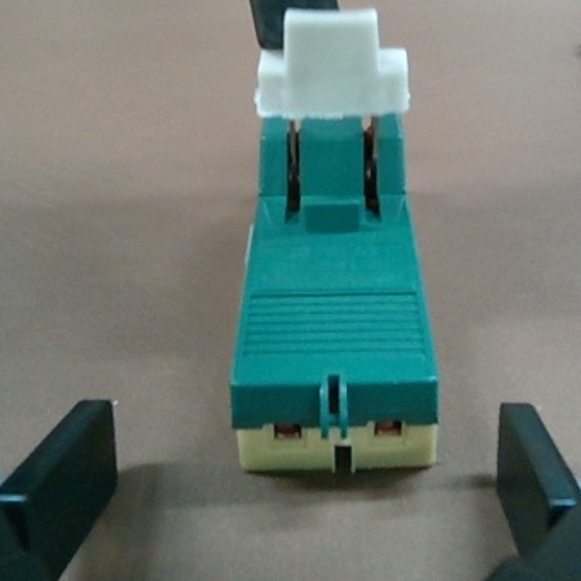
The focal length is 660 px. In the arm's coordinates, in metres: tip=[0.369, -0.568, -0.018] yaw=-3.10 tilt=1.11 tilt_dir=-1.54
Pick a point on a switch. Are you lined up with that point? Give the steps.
Switch: pixel (335, 323)
Spot straight below the gripper: (307, 444)
Error right in the image ≈ 0.008 m
Error up in the image ≈ 0.003 m
Image right, in the arm's axes = (cos(yaw), sin(yaw)) = (cos(-3.10), sin(-3.10)) = (-0.999, -0.042)
Image up, in the arm's axes = (-sin(yaw), cos(yaw)) = (0.042, -0.999)
Move = error right × image right + error up × image up = 0.008 × (-0.999, -0.042) + 0.003 × (0.042, -0.999) = (-0.008, -0.003) m
Goal = tip + move = (0.369, -0.568) + (-0.008, -0.003) = (0.361, -0.571) m
Distance to move = √((-0.008)² + (-0.003)²) = 0.009 m
Lined up (within 0.02 m)? 0.009 < 0.02, so yes
